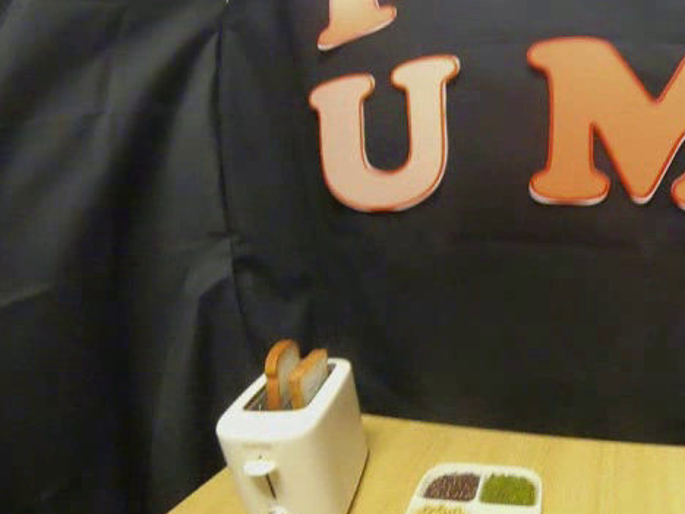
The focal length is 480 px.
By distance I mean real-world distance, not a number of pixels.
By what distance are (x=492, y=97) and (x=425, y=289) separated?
1.285 ft

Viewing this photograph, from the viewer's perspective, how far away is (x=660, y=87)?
21.56 inches

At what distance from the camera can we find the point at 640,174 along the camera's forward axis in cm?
58.7

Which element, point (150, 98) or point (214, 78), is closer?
point (150, 98)

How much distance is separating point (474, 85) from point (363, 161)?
24.9cm

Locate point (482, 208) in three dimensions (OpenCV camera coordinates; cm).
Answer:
(21.5, -9.3, 74.2)

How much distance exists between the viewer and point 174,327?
3.189ft

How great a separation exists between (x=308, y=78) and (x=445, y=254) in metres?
0.503

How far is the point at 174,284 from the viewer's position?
97.4 cm

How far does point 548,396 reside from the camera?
28.11 inches

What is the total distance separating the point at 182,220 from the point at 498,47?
697mm

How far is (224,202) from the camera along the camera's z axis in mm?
1051

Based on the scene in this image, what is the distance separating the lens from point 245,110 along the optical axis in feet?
3.298

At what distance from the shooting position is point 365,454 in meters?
0.640

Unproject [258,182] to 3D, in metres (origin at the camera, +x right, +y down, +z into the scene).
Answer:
(-0.185, -0.188, 1.014)

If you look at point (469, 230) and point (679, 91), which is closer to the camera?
point (679, 91)

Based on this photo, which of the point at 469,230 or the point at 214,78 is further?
the point at 214,78
